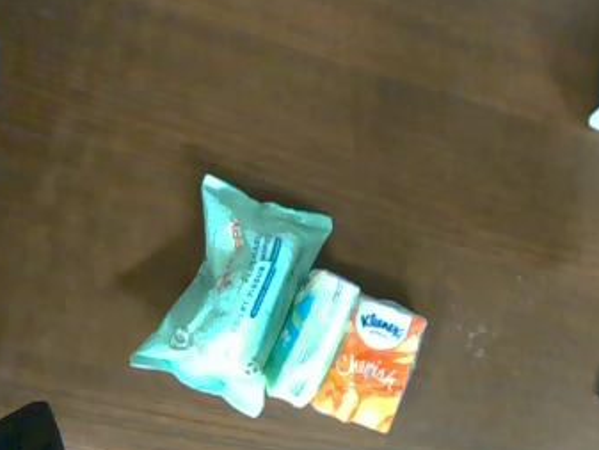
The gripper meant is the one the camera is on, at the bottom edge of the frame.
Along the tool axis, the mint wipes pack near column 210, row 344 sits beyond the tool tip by 188 mm.
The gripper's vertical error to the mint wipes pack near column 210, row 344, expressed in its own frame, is 127 mm down.
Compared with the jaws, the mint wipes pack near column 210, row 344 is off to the left.
